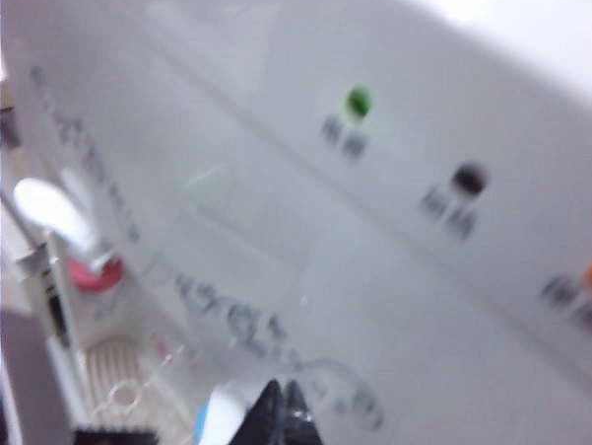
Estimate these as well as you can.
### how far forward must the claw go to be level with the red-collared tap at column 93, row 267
0.105 meters

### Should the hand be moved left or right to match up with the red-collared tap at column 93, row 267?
Left

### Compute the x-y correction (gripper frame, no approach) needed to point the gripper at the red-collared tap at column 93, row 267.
Left 0.103 meters, down 0.057 meters

